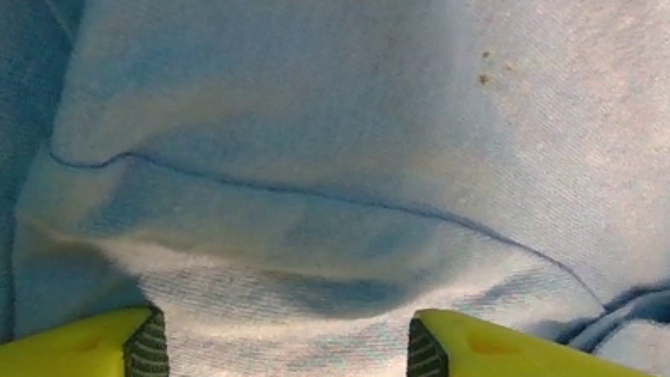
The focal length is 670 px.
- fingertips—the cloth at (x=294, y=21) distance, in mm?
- roughly 45 millimeters
